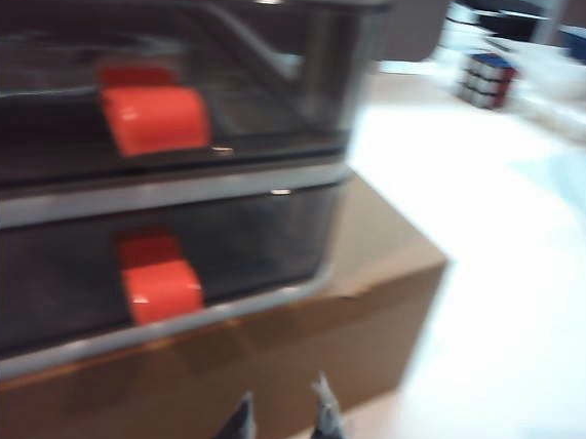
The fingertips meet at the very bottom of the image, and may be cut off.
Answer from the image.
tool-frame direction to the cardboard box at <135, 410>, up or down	Down
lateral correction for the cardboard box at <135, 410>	Left
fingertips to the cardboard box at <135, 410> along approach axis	1.9 in
